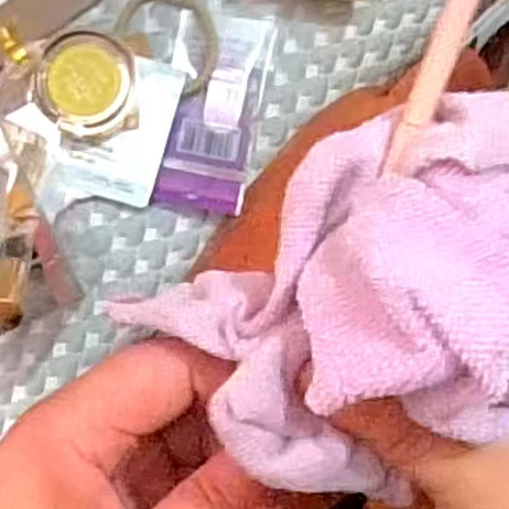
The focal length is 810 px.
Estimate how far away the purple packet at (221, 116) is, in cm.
39.4
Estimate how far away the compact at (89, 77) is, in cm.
38.1
